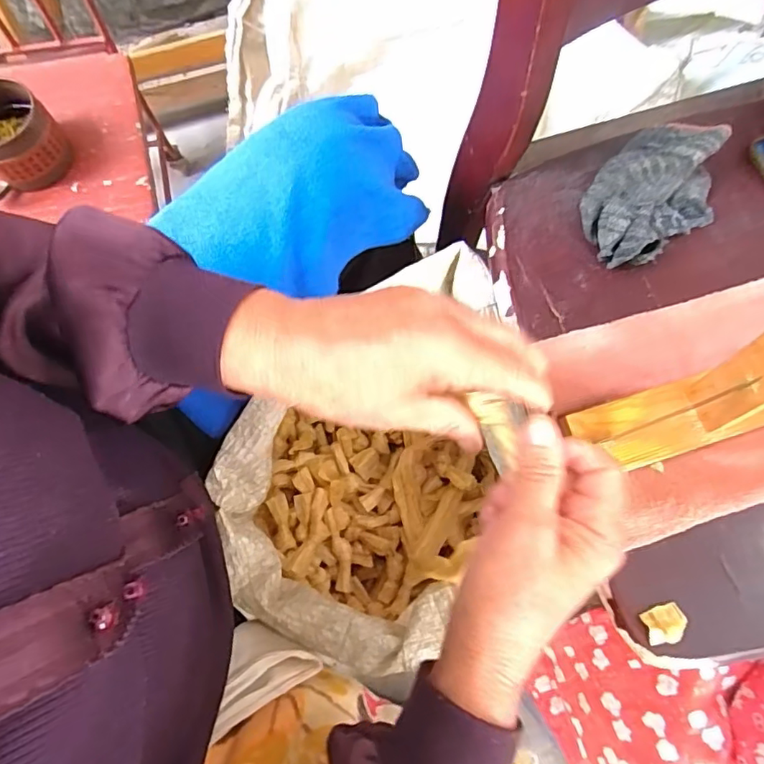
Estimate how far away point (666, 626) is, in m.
0.334
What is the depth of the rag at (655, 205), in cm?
41.4
